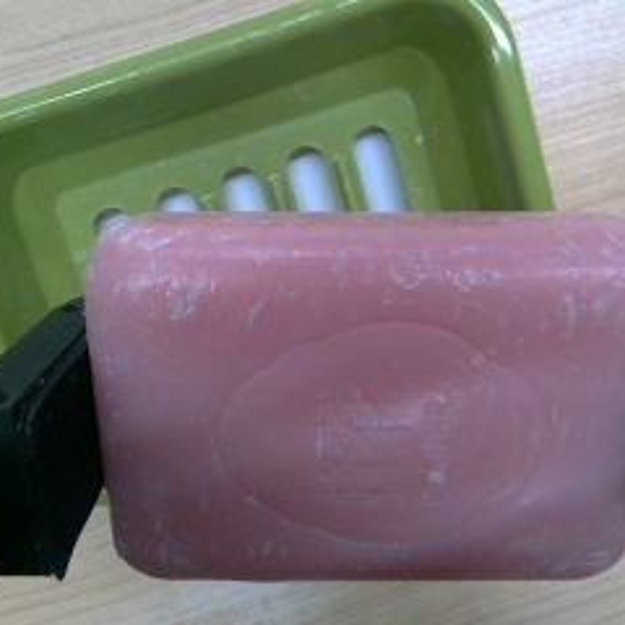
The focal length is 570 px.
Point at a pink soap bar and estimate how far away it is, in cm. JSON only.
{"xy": [378, 376], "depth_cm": 7.1}
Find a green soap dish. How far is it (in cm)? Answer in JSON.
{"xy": [329, 71], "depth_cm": 13.4}
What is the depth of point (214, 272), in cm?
6.8
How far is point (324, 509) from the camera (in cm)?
7.7
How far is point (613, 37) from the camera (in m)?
0.147
